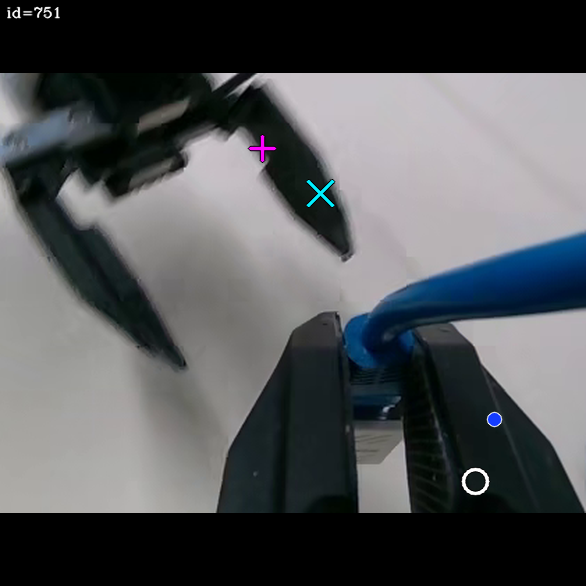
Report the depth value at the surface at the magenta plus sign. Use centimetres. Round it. 21
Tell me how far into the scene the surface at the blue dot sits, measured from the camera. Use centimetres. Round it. 7
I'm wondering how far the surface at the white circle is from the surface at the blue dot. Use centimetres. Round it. 1
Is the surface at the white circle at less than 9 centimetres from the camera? yep
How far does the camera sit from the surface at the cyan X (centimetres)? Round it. 20
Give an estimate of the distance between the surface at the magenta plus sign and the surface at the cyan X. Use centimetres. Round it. 3
